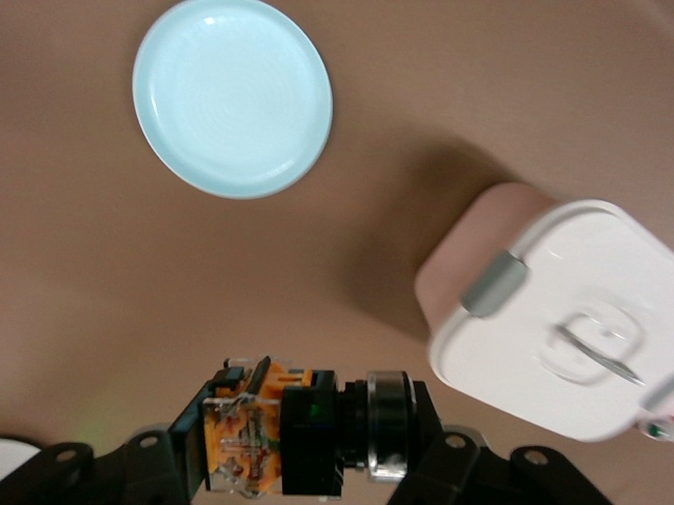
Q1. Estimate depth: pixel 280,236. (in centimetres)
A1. approximately 48.4 cm

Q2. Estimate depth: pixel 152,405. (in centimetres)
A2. approximately 57.5 cm

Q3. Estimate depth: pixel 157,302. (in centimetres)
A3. approximately 50.0 cm

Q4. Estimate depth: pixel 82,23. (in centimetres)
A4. approximately 35.8 cm

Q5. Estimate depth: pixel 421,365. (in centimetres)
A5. approximately 62.1 cm

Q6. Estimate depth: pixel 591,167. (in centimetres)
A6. approximately 50.3 cm

